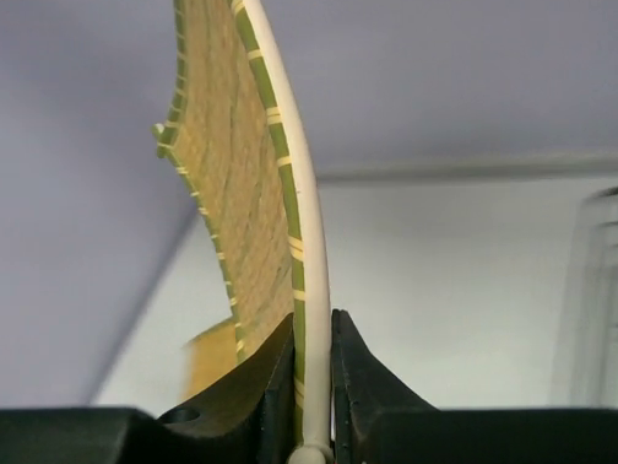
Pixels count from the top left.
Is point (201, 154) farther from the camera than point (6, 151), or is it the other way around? point (6, 151)
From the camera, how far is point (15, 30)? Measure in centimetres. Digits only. 67.5
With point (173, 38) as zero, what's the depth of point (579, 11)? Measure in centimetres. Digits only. -25.9
